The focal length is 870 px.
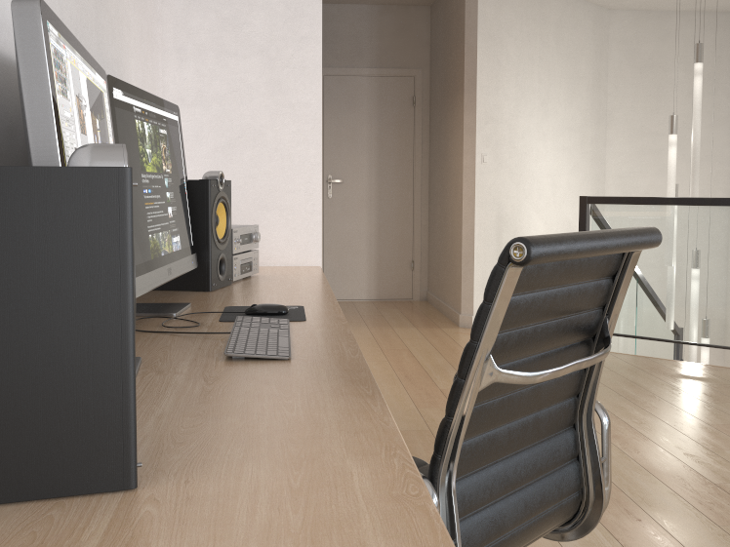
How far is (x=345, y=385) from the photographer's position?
53.1 inches

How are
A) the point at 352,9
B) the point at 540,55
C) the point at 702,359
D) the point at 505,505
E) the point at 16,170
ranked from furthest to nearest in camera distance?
the point at 352,9, the point at 540,55, the point at 702,359, the point at 505,505, the point at 16,170

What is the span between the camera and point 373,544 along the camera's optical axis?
0.75 meters

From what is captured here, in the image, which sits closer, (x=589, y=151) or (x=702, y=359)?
(x=702, y=359)

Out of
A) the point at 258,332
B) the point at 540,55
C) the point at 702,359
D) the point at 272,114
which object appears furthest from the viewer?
the point at 540,55

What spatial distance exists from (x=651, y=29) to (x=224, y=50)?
5.93 meters

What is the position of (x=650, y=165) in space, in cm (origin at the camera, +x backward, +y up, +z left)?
(-816, 102, -269)

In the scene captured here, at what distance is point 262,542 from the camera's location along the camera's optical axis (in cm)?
75

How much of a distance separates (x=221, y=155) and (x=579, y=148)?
5.07m

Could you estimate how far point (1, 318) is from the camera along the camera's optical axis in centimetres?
82

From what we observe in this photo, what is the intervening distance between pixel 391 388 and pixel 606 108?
4.60 metres

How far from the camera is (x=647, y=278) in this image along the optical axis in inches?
215

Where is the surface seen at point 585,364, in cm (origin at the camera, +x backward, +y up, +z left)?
(-137, -14, -35)

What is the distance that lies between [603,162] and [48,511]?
7788 millimetres

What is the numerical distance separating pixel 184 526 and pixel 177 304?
1442 mm

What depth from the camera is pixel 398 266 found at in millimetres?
8025

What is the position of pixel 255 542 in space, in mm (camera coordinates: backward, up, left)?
(-755, -233, 95)

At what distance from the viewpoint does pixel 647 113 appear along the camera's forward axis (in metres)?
8.10

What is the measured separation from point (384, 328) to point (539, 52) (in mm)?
2601

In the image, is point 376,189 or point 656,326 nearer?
point 656,326

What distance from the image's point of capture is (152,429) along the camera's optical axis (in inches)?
43.3

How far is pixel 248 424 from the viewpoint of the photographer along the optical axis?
1.13 meters

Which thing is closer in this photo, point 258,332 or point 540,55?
point 258,332
